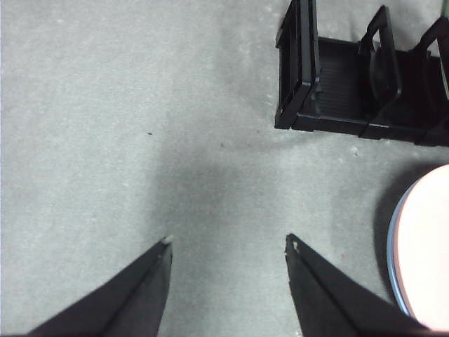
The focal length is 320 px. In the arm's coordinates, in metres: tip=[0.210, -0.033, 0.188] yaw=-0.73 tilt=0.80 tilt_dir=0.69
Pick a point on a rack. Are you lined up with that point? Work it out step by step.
Rack: at (330, 70)
Spot straight below the gripper: (203, 285)
Gap right in the image ≈ 0.138 m
Gap up in the image ≈ 0.232 m
Image right, in the arm's axes = (cos(yaw), sin(yaw)) = (cos(-0.73), sin(-0.73)) = (0.745, -0.667)
Image up, in the arm's axes = (-sin(yaw), cos(yaw)) = (0.667, 0.745)
Move = gap right × image right + gap up × image up = 0.138 × (0.745, -0.667) + 0.232 × (0.667, 0.745) = (0.258, 0.081) m
Goal = tip + move = (0.210, -0.033) + (0.258, 0.081) = (0.468, 0.048) m
Length of the move = √(0.258² + 0.081²) = 0.270 m
Lined up (within 0.02 m)? 0.270 ≥ 0.02, so no
